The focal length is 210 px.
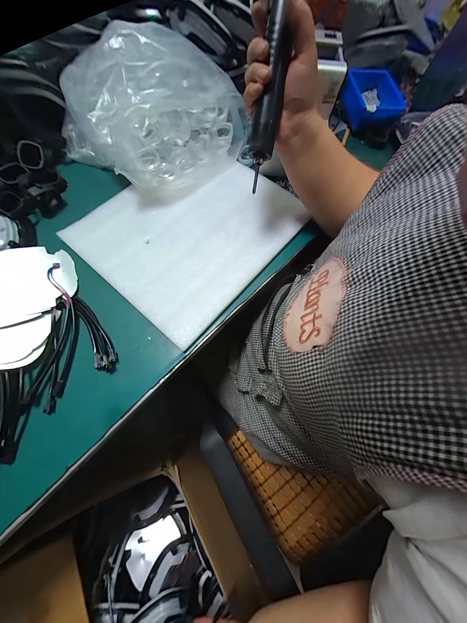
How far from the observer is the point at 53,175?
41.3cm

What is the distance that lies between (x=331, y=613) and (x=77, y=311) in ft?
1.595

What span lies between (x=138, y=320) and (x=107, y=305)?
57 mm

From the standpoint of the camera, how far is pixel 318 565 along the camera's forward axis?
1.758 ft

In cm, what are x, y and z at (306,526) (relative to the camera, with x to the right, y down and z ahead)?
(16.4, 48.7, 47.6)

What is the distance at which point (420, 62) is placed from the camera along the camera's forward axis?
584 mm

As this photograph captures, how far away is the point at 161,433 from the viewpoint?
556 mm

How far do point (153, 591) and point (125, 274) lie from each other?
731mm

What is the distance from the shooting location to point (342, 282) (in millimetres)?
210

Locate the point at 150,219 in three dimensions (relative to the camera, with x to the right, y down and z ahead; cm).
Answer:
(-15.3, -16.9, 39.0)

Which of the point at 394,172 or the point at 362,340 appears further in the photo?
the point at 394,172

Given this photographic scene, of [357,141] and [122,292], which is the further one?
[357,141]

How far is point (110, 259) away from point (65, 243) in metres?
0.092

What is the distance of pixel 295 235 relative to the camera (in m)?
0.394

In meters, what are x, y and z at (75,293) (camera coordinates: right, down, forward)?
(-0.257, -0.029, 0.343)

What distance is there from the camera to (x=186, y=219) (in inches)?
15.45

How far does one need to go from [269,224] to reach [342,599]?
507 mm

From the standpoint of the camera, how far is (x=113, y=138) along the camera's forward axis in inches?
13.22

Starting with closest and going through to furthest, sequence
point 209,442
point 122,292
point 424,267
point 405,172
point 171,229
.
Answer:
point 424,267
point 405,172
point 122,292
point 171,229
point 209,442

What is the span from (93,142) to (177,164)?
5.85 inches

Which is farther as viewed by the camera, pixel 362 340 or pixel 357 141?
pixel 357 141

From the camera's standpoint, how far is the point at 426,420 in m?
0.116

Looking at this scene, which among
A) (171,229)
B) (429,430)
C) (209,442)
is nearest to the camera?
(429,430)
